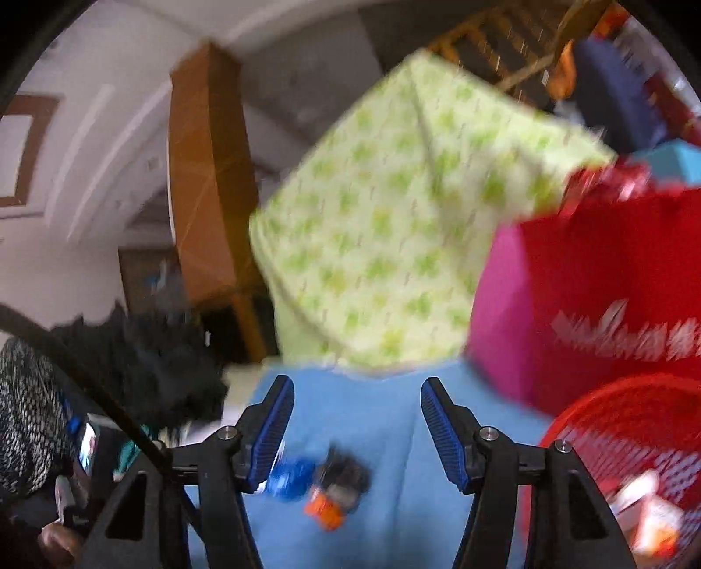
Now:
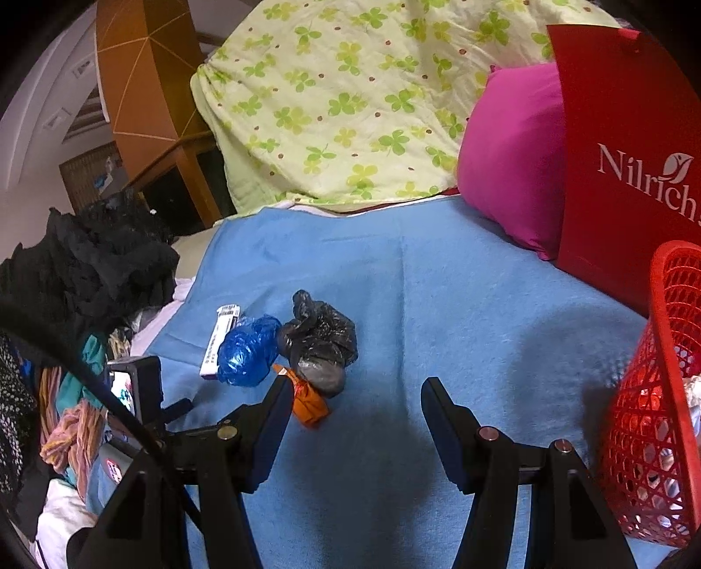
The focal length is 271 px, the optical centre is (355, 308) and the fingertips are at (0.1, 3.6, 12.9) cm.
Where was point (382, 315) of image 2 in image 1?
[392, 464]
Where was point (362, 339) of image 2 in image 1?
[374, 479]
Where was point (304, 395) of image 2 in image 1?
[327, 508]
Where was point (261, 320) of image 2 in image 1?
[303, 458]
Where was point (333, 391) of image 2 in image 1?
[348, 509]
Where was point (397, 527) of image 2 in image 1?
out of view
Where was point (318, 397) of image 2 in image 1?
[337, 511]
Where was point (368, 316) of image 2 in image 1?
[381, 463]
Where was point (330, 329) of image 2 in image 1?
[352, 469]
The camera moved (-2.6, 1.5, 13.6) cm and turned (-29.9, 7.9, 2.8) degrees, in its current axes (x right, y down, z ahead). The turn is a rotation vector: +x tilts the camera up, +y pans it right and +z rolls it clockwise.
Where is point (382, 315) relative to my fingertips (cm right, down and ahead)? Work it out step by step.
In image 1: (392, 464)
Lens distortion: too large to triangulate
Depth ≈ 32.4 cm
Right of the camera = (x - centre x) · depth / focal length = (382 - 355) · 32.4 / 271 = 3.2 cm
Down from the camera = (y - centre y) · depth / focal length = (315 - 308) · 32.4 / 271 = 0.8 cm
From the fingertips = (right, down, depth) - fingertips = (3.2, 0.8, 32.4) - (0.1, 3.6, 12.9) = (3.1, -2.8, 19.5) cm
Would closing now pinch that exact spot? no
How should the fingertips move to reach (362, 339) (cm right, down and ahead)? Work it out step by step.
In image 1: (374, 479)
Lens distortion: too large to triangulate
Depth ≈ 30.2 cm
Right of the camera = (x - centre x) · depth / focal length = (362 - 355) · 30.2 / 271 = 0.8 cm
Down from the camera = (y - centre y) · depth / focal length = (339 - 308) · 30.2 / 271 = 3.5 cm
From the fingertips = (right, down, depth) - fingertips = (0.8, 3.5, 30.2) - (0.1, 3.6, 12.9) = (0.7, -0.1, 17.3) cm
Would closing now pinch that exact spot? no
